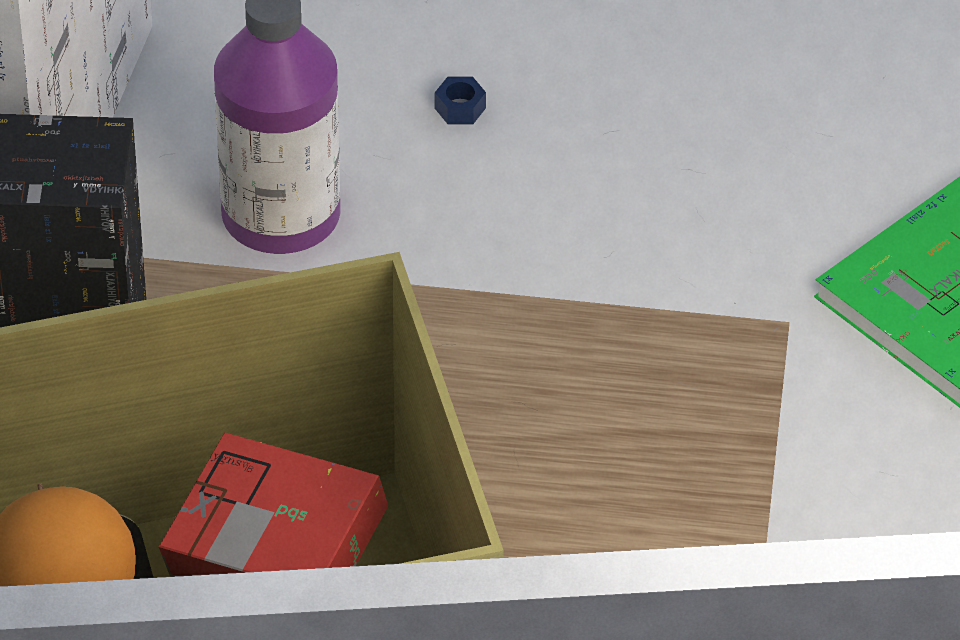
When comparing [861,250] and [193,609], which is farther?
[861,250]

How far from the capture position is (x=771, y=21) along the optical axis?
247.9cm

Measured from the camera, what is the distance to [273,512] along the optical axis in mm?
2084

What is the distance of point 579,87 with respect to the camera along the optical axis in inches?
96.07

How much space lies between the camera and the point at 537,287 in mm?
2334

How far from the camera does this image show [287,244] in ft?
7.692

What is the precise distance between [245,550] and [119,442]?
0.124 m

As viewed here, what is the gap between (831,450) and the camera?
2.257 meters

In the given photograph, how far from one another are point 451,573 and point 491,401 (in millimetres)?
727

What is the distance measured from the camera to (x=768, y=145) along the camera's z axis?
2.410 meters

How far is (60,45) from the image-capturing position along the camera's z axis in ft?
7.475

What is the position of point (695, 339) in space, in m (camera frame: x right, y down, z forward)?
(0.119, 0.011, 2.308)

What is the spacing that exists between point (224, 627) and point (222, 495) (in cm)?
55.6

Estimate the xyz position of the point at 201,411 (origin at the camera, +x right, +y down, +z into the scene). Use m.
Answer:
(-0.143, 0.047, 2.161)

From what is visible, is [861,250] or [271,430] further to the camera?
[861,250]

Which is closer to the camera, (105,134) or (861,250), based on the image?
(105,134)

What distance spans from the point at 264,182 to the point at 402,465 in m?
0.198
